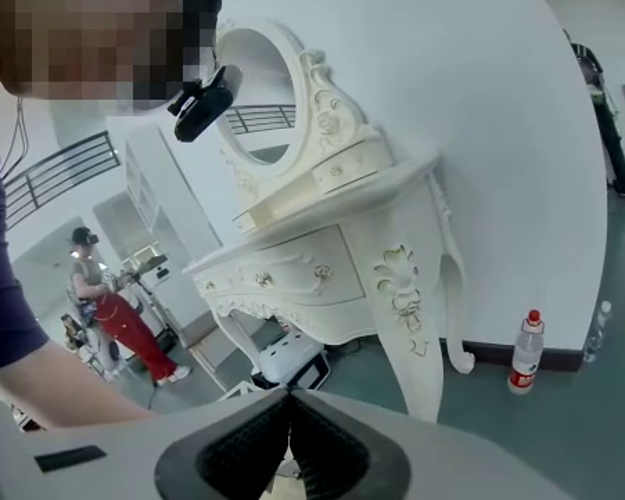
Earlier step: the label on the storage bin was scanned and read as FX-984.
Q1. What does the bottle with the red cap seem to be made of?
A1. It seems to be made of clear plastic.

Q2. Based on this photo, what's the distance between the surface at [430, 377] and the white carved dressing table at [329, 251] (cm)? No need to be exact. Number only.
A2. 25

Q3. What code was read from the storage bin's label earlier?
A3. The code read from the label was FX-984.

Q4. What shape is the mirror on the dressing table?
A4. The mirror is oval.

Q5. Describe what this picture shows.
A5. A gripper's dark jaws are in front of an ornate white dressing table with a mirror, with a person close by on the left, someone in red trousers in the background and plastic bottles on the floor to the right.

